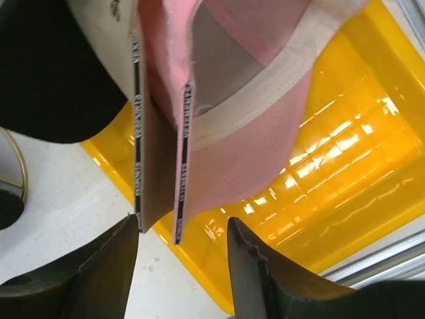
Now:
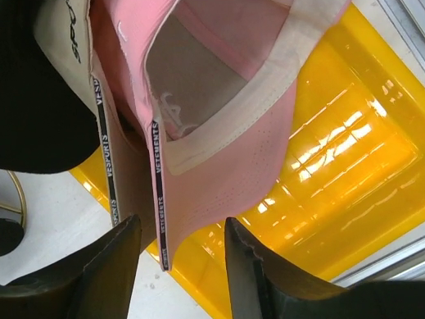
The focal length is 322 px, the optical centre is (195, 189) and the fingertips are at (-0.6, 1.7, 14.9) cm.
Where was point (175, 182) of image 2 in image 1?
[194, 156]
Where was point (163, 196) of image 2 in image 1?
[187, 162]
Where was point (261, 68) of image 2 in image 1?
[279, 54]
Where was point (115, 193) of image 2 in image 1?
[140, 156]
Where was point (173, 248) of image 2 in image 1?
[186, 221]
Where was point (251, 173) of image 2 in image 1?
[260, 159]
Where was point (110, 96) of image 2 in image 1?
[144, 58]
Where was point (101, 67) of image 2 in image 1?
[141, 27]
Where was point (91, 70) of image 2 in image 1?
[132, 26]
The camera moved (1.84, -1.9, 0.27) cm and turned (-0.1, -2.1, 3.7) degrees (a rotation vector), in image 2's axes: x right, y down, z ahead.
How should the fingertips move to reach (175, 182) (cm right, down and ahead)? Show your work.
In image 1: (194, 156)
Lens distortion: small
Corrected for the turn = (194, 156) rotated by (0.1, 2.1, -3.7) degrees = (204, 155)
Parallax in x = 204 - 175 = 29 px
Pixels from centre = 204 - 195 = 9 px
Depth = (focal length × move right - pixels from centre × move ahead) / parallax = (322 × 1.84 - 9 × 0.27) / 29 = (592.48 - 2.43) / 29 = 590.05 / 29 = 20.3 cm
Right of the camera = (x - centre x) × depth / focal length = (175 - 195) × 20.3 / 322 = -1.3 cm
Down from the camera = (y - centre y) × depth / focal length = (182 - 189) × 20.3 / 322 = -0.4 cm
Offset = (right, down, depth) - fingertips = (-1.3, -0.4, 20.3) - (-0.6, 1.7, 14.9) = (-0.7, -2.1, 5.4) cm
Would closing now pinch that exact spot? no
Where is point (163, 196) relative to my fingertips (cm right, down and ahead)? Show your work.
In image 1: (187, 162)
Lens distortion: small
Corrected for the turn = (187, 162) rotated by (0.1, 2.1, -3.7) degrees = (197, 162)
Parallax in x = 197 - 163 = 34 px
Pixels from centre = 197 - 195 = 2 px
Depth = (focal length × move right - pixels from centre × move ahead) / parallax = (322 × 1.84 - 2 × 0.27) / 34 = (592.48 - 0.54) / 34 = 591.94 / 34 = 17.4 cm
Right of the camera = (x - centre x) × depth / focal length = (163 - 195) × 17.4 / 322 = -1.7 cm
Down from the camera = (y - centre y) × depth / focal length = (196 - 189) × 17.4 / 322 = 0.4 cm
Offset = (right, down, depth) - fingertips = (-1.7, 0.4, 17.4) - (-0.6, 1.7, 14.9) = (-1.1, -1.3, 2.5) cm
Would closing now pinch that exact spot? no
